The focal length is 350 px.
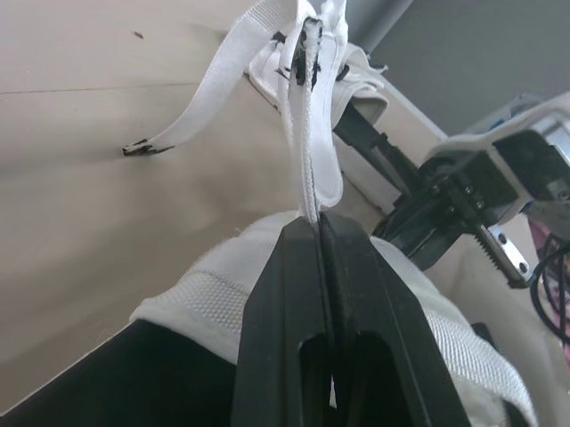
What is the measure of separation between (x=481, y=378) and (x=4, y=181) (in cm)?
17.3

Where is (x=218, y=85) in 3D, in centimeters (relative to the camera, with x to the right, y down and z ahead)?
(-3.0, -5.5, 15.5)

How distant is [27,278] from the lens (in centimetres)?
11.6

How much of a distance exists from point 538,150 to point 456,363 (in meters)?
0.121

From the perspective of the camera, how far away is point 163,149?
19.1 cm

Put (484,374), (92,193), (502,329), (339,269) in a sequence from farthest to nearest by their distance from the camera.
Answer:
1. (502,329)
2. (92,193)
3. (484,374)
4. (339,269)

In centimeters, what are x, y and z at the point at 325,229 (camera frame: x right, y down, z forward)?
(0.9, 0.4, 8.2)

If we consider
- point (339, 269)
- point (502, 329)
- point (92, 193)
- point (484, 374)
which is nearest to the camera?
point (339, 269)

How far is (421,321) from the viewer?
0.062m

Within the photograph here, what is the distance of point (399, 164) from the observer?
228 millimetres

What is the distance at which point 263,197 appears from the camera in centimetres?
22.5

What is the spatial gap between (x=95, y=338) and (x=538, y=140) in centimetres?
19.6

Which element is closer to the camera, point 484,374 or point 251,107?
point 484,374

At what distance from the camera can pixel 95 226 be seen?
0.144 metres

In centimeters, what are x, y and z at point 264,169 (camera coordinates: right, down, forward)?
(-1.6, -2.9, 24.9)

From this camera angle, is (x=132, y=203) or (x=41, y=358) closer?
(x=41, y=358)

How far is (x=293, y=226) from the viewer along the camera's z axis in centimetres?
8.4

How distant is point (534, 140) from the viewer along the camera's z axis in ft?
0.522

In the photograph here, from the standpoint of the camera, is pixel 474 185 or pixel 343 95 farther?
pixel 343 95

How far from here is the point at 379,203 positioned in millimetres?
297

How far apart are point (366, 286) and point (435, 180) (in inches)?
6.17

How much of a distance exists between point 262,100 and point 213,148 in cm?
12.2

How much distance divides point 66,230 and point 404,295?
129 mm
